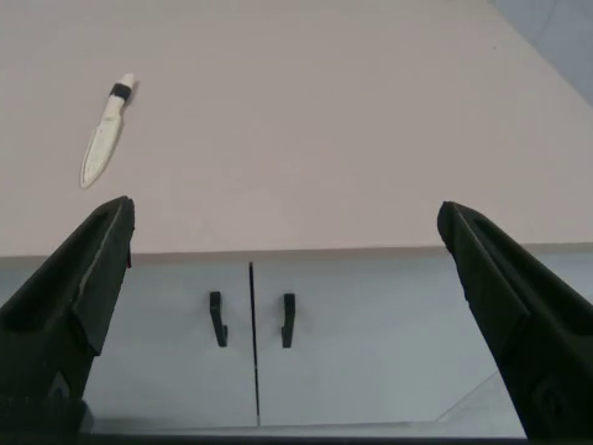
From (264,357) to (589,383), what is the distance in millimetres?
535

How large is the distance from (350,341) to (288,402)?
0.895 feet

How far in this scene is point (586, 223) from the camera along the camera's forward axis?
1.305 feet

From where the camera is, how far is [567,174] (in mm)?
440

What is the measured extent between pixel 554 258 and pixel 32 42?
0.747 m

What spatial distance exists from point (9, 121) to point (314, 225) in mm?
391

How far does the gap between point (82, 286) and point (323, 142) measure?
39.3 cm

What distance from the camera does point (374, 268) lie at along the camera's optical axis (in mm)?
403

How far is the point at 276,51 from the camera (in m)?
0.588

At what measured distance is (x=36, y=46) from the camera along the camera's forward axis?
578 millimetres

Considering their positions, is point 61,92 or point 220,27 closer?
point 61,92

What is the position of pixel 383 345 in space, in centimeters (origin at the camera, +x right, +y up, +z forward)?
(11.6, -16.6, 55.8)

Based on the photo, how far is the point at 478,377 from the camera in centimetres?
67.5

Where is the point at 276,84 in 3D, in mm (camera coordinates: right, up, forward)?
(-28, 180, 528)

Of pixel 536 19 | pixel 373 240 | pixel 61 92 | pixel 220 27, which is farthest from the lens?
pixel 536 19

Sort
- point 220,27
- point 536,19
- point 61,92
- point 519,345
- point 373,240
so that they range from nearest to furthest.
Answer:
point 519,345 < point 373,240 < point 61,92 < point 220,27 < point 536,19

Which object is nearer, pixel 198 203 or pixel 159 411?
pixel 198 203

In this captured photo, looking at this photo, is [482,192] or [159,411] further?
[159,411]

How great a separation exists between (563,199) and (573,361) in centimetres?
40.1

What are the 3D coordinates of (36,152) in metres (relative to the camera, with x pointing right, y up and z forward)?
(-0.288, 0.078, 0.422)

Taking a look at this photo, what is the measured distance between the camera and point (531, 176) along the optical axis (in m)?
0.436

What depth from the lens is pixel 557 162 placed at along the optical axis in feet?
1.479

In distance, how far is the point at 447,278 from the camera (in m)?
0.425
